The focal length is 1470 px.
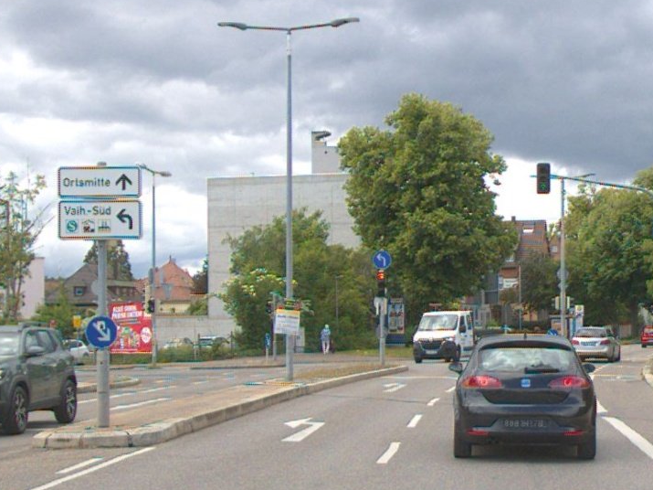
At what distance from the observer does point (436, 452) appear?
18751 millimetres

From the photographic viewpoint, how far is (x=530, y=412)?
16.5 metres

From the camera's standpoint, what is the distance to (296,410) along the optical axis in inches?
1100

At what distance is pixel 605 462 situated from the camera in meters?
17.4

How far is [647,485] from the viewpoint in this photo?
48.4 feet

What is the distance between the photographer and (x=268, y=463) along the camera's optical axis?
17331mm

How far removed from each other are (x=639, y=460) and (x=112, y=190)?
306 inches

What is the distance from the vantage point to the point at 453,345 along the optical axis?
65.7 m

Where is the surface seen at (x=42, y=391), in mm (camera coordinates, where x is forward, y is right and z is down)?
(24071, -4453, 2223)

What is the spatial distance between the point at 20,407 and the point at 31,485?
26.2 ft

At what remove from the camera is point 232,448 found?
63.8ft

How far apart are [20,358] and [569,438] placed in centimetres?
1076

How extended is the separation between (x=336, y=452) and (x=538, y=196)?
3120 cm

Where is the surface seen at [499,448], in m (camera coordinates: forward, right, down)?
(16.59, 1.94, 2.20)

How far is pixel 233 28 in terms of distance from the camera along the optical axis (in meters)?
36.6

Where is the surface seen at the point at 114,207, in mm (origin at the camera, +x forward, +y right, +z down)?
(20148, -2773, -467)

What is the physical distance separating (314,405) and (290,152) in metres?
8.25
